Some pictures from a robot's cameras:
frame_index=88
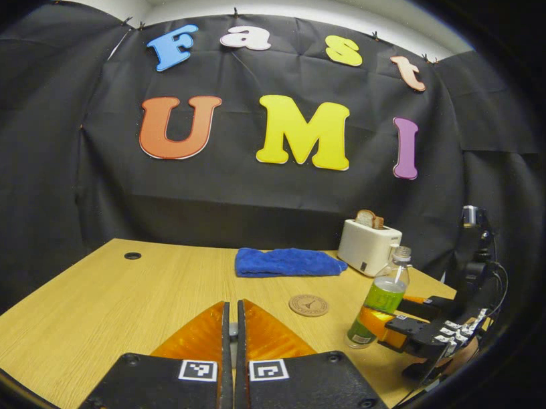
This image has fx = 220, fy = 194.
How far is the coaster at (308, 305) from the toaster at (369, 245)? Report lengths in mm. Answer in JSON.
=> {"answer_mm": 269}
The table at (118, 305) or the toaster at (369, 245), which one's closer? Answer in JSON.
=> {"answer": "table"}
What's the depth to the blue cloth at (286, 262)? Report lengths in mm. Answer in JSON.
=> {"answer_mm": 572}
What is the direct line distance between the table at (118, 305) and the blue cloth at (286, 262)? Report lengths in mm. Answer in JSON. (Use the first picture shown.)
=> {"answer_mm": 436}
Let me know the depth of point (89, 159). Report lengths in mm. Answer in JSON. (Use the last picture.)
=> {"answer_mm": 571}
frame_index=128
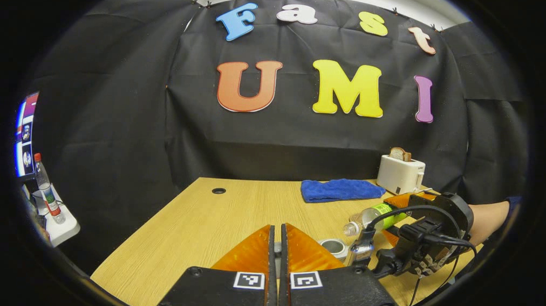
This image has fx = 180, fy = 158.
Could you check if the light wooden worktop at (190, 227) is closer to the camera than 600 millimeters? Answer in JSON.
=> {"answer": true}
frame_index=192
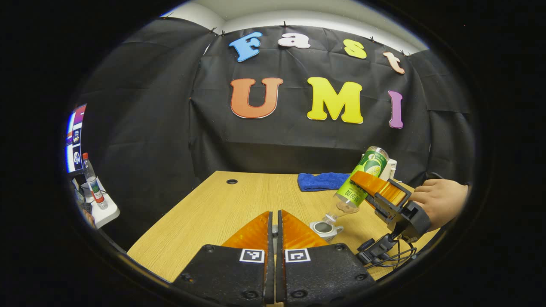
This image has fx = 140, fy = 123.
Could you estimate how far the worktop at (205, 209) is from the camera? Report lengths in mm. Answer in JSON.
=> {"answer_mm": 360}
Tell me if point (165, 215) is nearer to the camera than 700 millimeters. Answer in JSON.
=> {"answer": true}
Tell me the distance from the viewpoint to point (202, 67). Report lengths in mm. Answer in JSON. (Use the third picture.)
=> {"answer_mm": 651}
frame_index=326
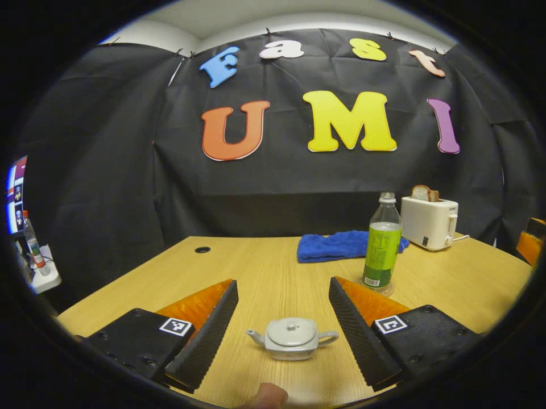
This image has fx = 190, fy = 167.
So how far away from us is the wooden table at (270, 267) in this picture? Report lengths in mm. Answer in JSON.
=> {"answer_mm": 421}
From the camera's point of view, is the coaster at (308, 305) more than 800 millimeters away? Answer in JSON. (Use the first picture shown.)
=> {"answer": false}
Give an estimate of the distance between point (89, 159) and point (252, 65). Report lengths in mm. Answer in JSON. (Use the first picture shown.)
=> {"answer_mm": 756}
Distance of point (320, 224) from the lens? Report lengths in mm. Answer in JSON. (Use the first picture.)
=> {"answer_mm": 726}
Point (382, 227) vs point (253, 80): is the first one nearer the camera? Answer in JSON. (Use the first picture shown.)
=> {"answer": true}
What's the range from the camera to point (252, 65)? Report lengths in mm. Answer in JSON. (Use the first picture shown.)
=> {"answer_mm": 669}
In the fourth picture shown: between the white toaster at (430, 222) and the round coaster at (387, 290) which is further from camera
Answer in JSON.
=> {"answer": "white toaster"}
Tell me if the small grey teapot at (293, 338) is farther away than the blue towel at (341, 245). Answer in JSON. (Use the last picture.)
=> {"answer": false}
